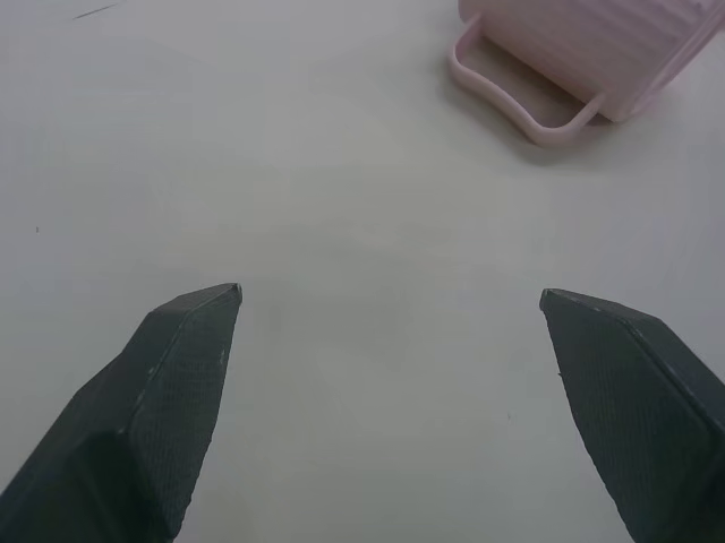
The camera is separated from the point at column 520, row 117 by 20 centimetres.
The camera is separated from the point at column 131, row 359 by 6 centimetres.
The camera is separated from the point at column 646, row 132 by 20 centimetres.
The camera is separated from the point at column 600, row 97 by 19 centimetres.
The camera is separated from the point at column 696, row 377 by 6 centimetres.
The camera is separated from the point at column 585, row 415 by 8 centimetres.
